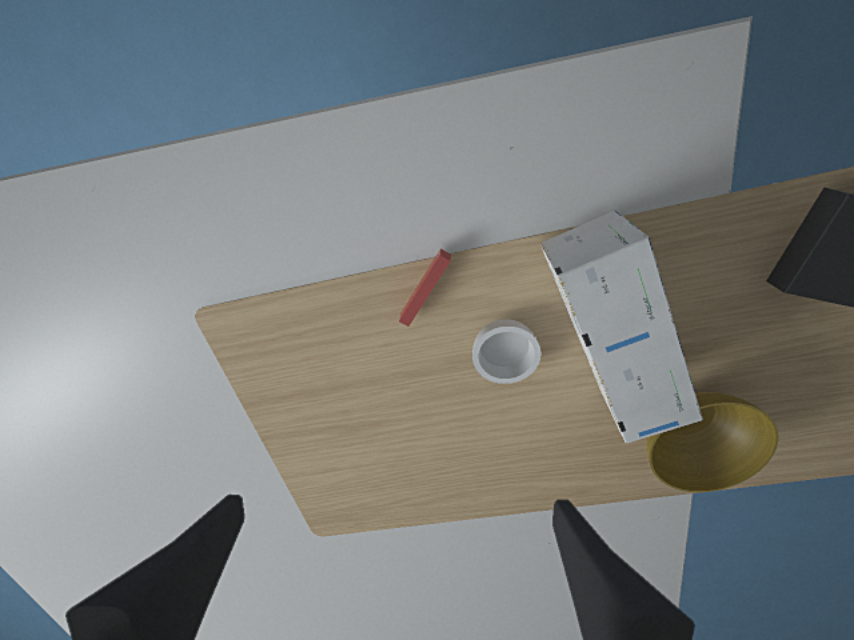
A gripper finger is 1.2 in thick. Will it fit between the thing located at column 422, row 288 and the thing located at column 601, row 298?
Yes.
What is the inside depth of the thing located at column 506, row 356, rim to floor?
0.6 in.
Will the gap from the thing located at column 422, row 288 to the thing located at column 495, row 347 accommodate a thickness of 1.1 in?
Yes.
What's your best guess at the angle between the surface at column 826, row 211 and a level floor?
90°.
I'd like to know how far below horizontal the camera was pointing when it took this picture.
62°.
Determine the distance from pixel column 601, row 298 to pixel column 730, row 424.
8.0 in.
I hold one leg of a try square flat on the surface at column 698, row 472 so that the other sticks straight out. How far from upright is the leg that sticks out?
66°.
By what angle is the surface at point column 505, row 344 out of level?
0°.
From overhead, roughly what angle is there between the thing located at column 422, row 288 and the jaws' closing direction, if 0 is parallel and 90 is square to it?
61°.
